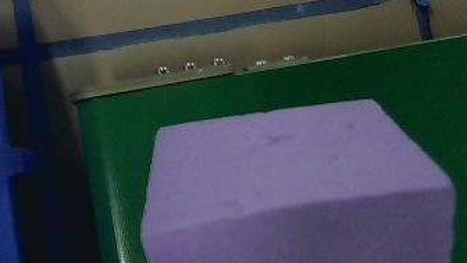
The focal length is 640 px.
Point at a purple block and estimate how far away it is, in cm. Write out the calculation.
Position in the image: (298, 230)
Edges: (148, 261), (451, 261)
Apparent span = 451 - 148 = 303 px
Actual span ≈ 5.9 cm
Distance from the camera = focal length × actual span / apparent span = 640 × 5.9 / 303 = 12.5 cm
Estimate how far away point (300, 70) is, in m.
0.32
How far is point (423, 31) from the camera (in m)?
0.40
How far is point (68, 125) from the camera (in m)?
0.38
